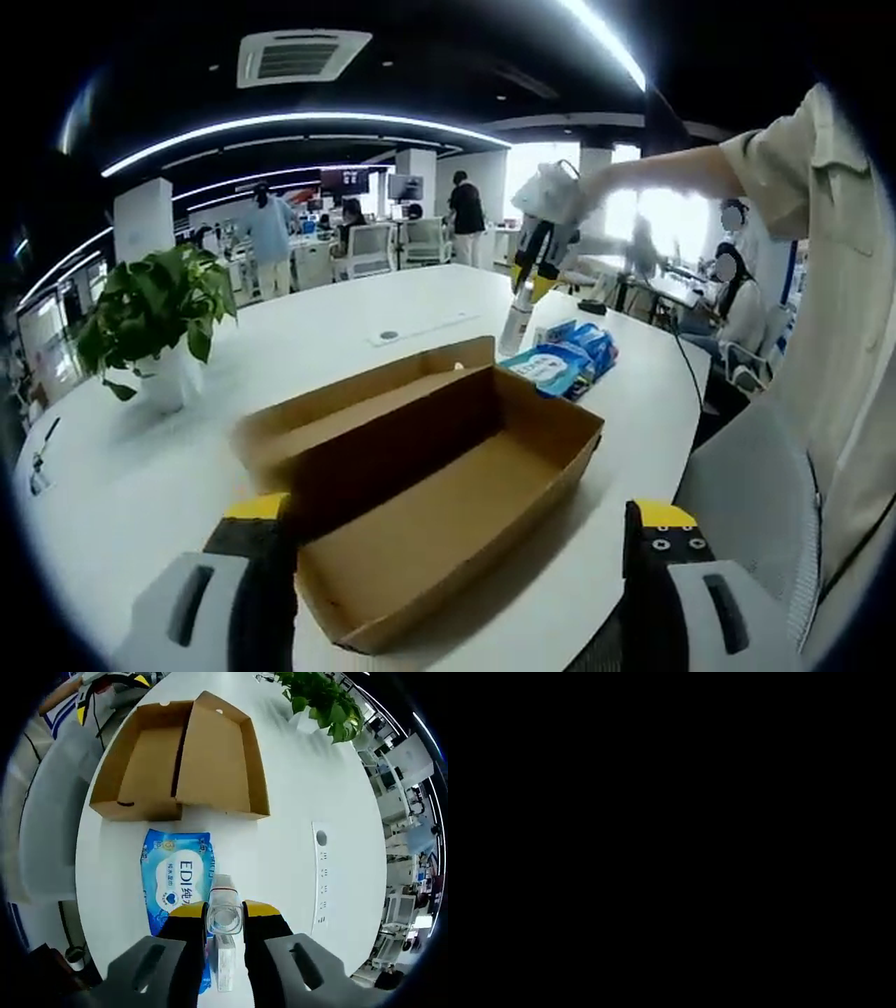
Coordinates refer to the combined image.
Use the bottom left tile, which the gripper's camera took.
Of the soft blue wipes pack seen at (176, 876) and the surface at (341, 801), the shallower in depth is the soft blue wipes pack seen at (176, 876).
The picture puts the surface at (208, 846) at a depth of 22.6 centimeters.
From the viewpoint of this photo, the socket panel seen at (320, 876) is 29.2 centimeters away.
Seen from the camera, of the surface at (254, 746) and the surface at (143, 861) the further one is the surface at (254, 746).
